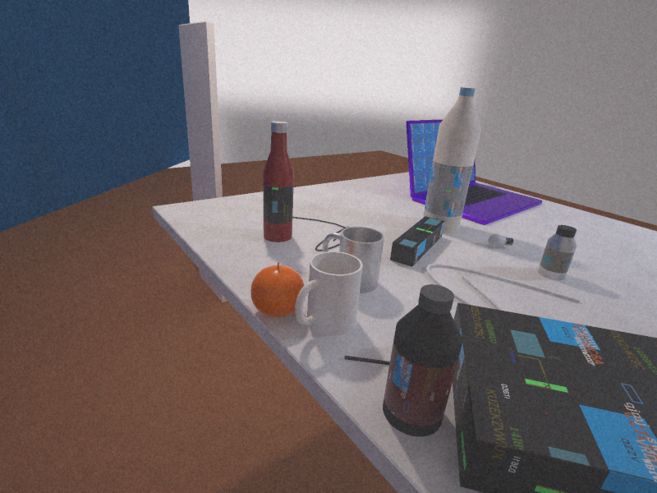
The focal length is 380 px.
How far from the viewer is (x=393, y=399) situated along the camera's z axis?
0.380 metres

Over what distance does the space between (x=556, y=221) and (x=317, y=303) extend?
2.698 feet

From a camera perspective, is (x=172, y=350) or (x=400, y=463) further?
(x=172, y=350)

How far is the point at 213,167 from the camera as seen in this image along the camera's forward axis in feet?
6.003

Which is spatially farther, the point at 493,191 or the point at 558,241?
the point at 493,191

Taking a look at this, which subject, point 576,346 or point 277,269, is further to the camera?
point 277,269

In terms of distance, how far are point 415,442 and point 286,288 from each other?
0.239 metres

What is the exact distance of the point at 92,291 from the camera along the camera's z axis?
214.8 cm

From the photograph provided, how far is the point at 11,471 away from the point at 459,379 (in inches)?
58.76

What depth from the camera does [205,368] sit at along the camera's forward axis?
166.3 cm

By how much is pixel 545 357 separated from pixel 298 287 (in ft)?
0.992

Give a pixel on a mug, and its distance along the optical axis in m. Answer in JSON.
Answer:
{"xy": [361, 251], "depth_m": 0.592}

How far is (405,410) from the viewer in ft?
1.221

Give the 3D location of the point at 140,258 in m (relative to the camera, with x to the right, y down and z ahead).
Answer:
(-1.245, 0.079, 2.537)

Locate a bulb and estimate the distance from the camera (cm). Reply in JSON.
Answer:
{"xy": [499, 241], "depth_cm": 81.5}

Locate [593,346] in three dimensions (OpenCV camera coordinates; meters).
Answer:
(0.300, 0.113, 0.435)

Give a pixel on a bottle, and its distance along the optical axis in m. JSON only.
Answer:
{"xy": [453, 162], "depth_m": 0.826}

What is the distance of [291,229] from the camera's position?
79.3 centimetres

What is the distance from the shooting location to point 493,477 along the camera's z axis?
0.323 meters

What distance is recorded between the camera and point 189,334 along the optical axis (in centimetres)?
186.6
